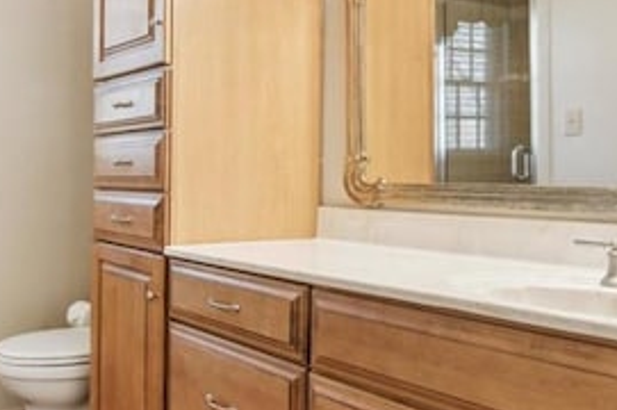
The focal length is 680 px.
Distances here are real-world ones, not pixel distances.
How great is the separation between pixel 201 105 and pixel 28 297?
1382 millimetres

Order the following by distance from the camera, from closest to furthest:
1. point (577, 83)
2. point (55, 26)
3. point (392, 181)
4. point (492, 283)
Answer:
point (492, 283) < point (577, 83) < point (392, 181) < point (55, 26)

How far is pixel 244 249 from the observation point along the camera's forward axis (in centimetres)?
185

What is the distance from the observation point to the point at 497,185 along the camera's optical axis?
184cm

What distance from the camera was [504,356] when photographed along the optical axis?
44.3 inches

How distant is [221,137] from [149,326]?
573 millimetres

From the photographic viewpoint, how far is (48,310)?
2.78 metres

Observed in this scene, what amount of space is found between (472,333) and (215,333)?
700mm

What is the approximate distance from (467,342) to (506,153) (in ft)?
2.61

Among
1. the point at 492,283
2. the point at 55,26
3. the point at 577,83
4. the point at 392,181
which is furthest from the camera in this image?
the point at 55,26

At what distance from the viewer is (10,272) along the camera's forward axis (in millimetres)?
2656

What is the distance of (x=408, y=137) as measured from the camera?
205 centimetres

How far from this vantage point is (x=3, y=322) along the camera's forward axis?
104 inches

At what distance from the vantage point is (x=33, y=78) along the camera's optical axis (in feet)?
8.85

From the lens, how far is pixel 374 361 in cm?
131

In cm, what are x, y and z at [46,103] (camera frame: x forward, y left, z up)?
(275, 112, 43)

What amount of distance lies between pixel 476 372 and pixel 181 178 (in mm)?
972

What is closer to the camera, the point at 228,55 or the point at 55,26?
the point at 228,55

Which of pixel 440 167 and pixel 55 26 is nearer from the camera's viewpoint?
pixel 440 167

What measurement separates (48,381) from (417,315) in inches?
58.4

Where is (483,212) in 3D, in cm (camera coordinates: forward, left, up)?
(186, -42, -2)

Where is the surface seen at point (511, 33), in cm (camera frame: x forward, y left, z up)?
(184, -49, 43)

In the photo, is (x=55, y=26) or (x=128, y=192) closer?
(x=128, y=192)
